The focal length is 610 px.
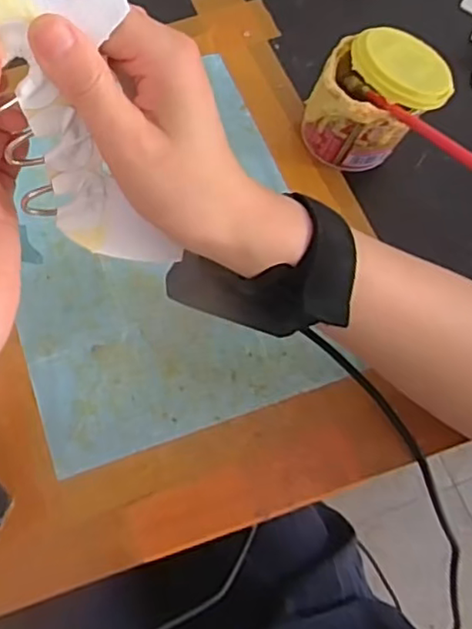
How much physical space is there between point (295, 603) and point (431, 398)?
0.864 ft

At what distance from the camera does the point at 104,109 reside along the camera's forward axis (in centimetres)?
21.0

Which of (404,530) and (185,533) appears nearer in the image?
(185,533)

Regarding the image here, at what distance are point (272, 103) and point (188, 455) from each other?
10.01 inches

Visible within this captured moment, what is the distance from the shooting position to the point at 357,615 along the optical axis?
56.2 cm

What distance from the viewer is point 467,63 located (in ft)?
1.614

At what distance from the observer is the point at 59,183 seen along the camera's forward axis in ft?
0.818

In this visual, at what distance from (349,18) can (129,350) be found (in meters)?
0.321

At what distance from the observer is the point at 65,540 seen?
0.364 m

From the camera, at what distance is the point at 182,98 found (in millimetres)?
220

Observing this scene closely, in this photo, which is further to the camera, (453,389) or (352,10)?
(352,10)

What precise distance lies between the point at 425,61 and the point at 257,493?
28.0 cm

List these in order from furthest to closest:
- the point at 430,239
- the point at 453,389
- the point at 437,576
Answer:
1. the point at 437,576
2. the point at 430,239
3. the point at 453,389

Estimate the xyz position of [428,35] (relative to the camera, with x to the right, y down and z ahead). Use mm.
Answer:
(150, -220, 484)

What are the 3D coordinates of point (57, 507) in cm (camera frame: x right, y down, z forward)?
(-10.3, 10.5, 36.3)

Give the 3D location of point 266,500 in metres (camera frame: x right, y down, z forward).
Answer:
(0.013, 0.098, 0.384)

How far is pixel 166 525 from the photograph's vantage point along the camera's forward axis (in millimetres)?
376

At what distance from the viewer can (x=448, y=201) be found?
17.77 inches

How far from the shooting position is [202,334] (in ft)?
1.308

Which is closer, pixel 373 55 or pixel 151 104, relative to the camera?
pixel 151 104

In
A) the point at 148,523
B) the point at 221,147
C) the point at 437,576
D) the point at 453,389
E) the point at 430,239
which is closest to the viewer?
the point at 221,147

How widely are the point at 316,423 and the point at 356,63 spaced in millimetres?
219

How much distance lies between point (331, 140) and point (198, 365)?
17.4 cm
